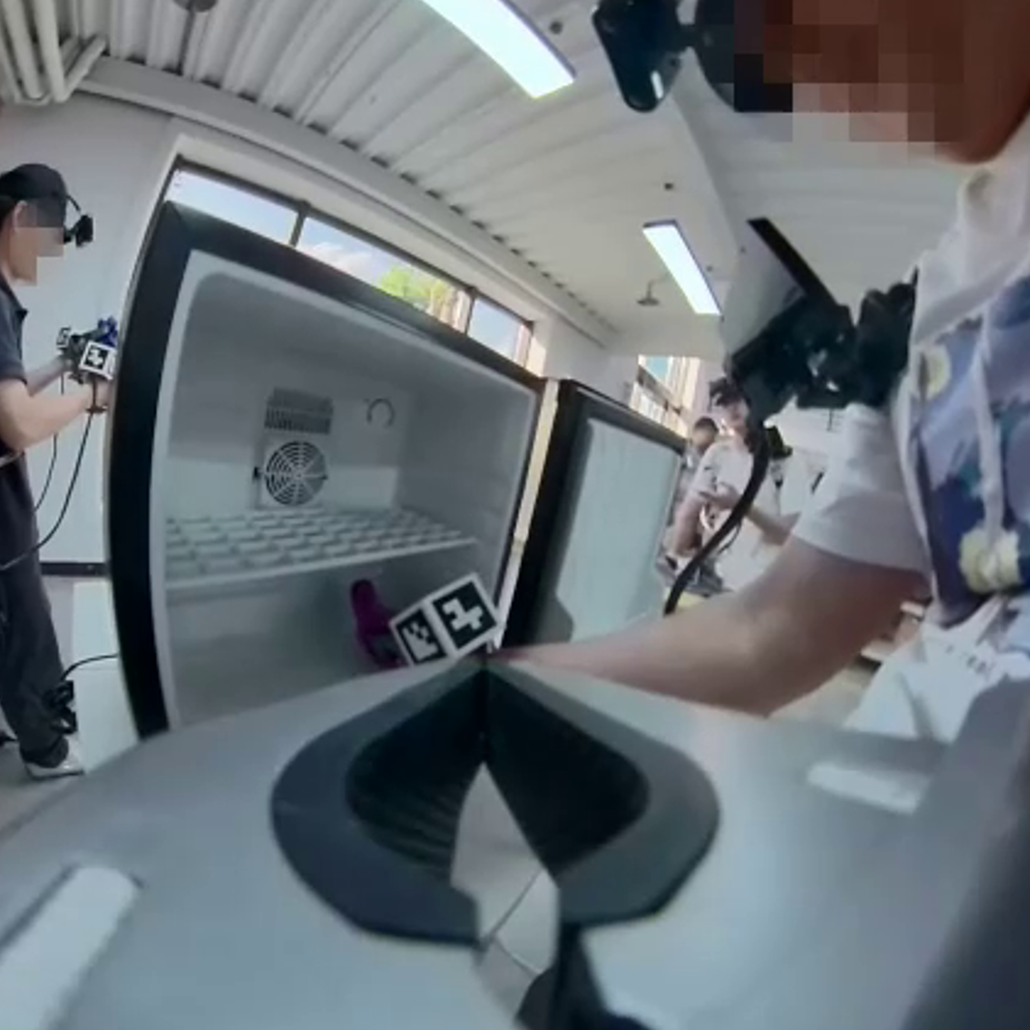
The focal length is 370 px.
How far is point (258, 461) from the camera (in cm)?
38.2
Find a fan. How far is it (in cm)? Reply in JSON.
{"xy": [292, 473], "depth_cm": 41.0}
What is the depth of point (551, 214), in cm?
223.9
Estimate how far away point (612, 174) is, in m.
1.677
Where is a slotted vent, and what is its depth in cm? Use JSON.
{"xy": [292, 412], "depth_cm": 40.2}
